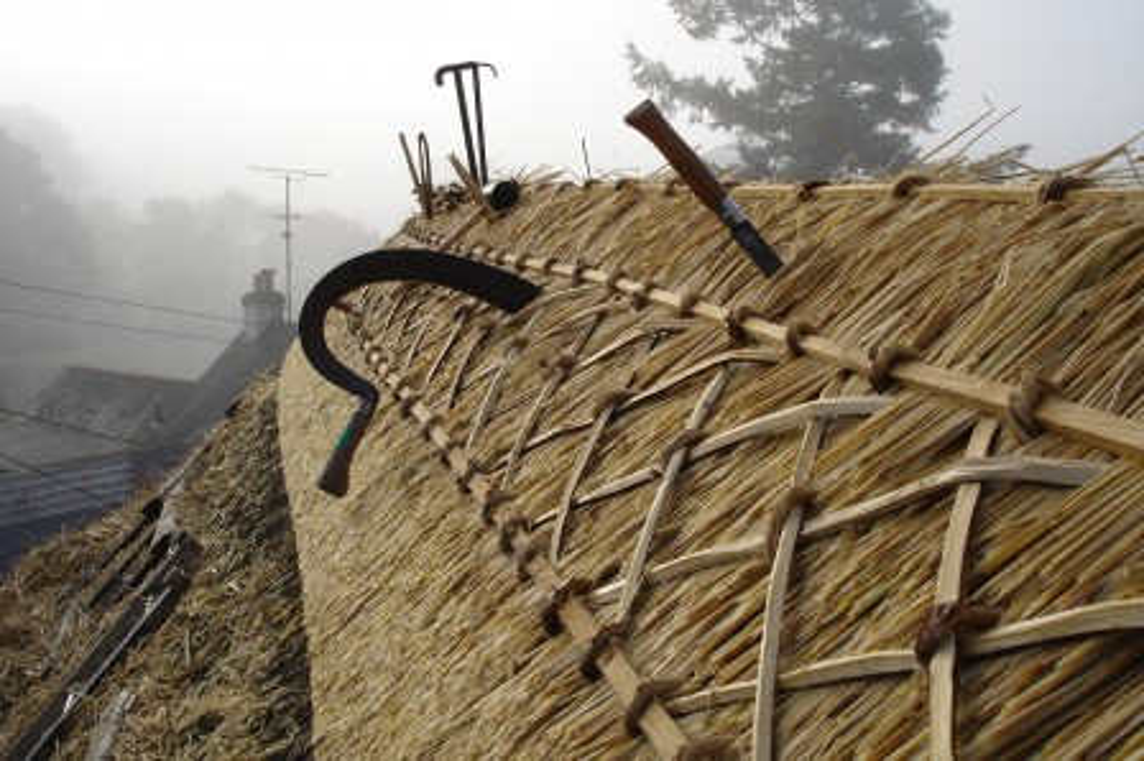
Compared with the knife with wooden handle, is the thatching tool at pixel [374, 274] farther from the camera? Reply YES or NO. YES.
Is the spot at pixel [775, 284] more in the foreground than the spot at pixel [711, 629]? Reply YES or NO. NO.
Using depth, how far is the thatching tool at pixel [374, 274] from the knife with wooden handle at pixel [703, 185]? 72 centimetres.
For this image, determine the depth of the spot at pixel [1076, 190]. 159 centimetres.
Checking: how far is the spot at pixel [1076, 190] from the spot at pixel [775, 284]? 37 centimetres.
